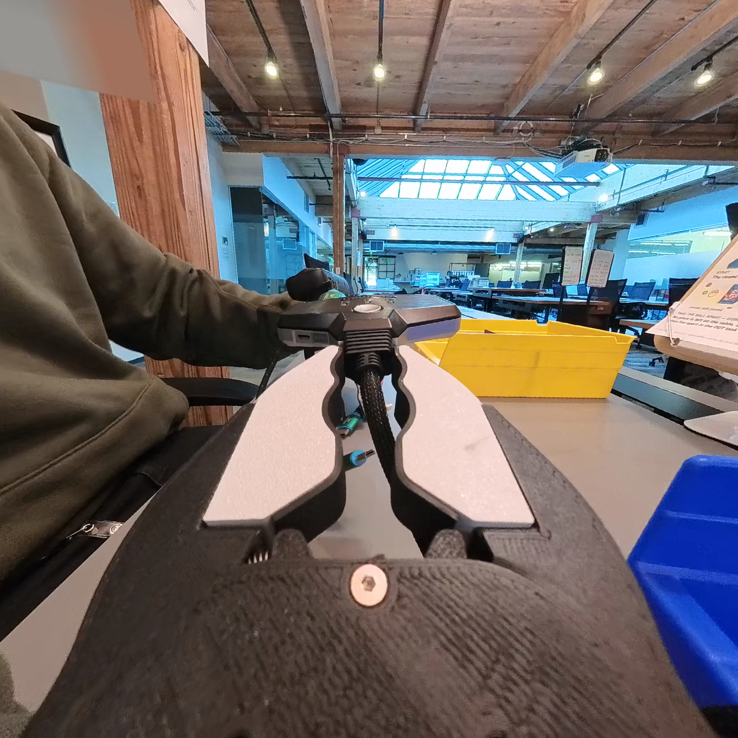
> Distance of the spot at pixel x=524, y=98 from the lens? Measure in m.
3.859
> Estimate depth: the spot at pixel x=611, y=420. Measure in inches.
16.3
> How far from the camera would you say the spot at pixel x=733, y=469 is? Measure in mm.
123
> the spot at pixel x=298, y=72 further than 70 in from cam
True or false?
true
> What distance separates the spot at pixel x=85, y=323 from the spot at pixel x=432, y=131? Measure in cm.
586.3
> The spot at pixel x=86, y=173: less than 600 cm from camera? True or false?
true
